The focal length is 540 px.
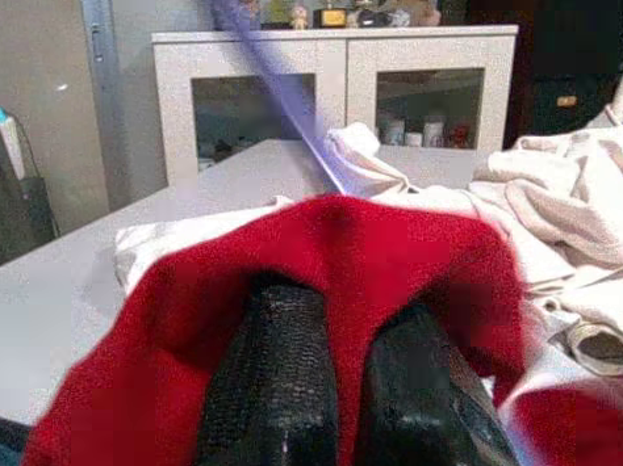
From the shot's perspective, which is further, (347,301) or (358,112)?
(358,112)

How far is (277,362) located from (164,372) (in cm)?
3.4

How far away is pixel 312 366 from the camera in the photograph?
0.202 feet

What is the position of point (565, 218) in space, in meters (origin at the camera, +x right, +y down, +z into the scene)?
(0.150, -0.009, 0.324)

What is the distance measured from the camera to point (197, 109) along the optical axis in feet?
3.418

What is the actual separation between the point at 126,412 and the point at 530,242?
287 millimetres

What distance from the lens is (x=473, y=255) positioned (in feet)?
0.251

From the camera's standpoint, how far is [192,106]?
101.6 centimetres

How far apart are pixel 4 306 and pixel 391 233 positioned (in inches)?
13.78

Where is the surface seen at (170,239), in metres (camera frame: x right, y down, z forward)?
(-0.100, 0.005, 0.375)

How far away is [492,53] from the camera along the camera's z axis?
3.763 ft

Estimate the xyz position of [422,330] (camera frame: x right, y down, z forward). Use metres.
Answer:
(0.014, 0.013, 0.071)

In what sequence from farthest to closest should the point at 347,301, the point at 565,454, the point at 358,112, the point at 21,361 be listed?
the point at 358,112 → the point at 21,361 → the point at 565,454 → the point at 347,301

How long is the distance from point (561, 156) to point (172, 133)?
0.804 metres

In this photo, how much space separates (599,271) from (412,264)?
283 mm

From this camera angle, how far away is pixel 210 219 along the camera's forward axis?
404 mm

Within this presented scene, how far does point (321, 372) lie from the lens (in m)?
0.061

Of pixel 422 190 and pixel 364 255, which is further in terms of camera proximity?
pixel 422 190

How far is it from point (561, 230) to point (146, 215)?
37.0 cm

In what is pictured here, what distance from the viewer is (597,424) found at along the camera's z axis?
22.0cm

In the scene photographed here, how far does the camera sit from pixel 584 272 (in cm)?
31.2

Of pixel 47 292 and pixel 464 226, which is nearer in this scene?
pixel 464 226

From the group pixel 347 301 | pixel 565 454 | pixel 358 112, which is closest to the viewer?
pixel 347 301
